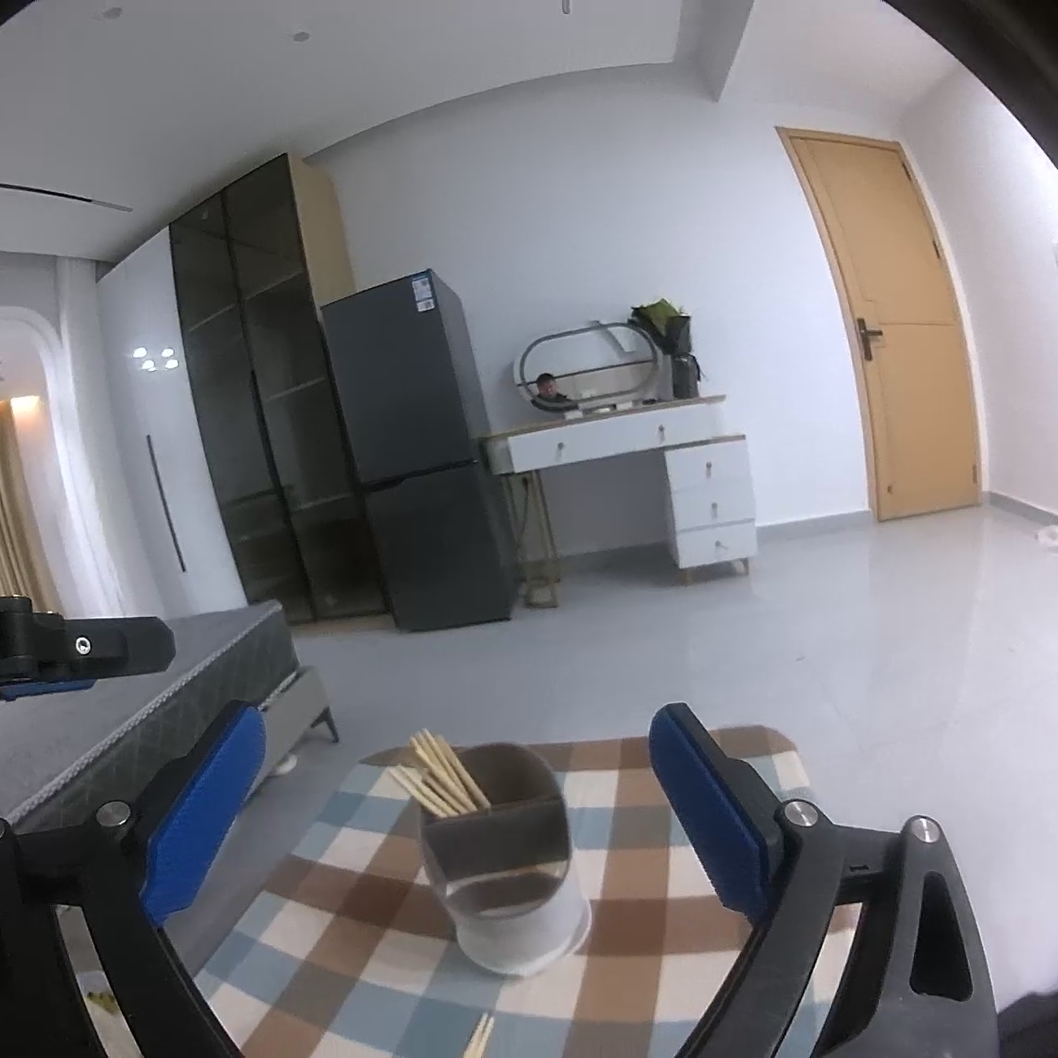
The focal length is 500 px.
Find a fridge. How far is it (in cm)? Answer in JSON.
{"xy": [404, 369], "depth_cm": 178.8}
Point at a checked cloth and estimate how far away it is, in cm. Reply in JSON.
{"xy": [345, 960], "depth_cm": 35.0}
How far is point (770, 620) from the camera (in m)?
1.44
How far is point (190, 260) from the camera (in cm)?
192.6
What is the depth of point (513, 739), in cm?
123.9
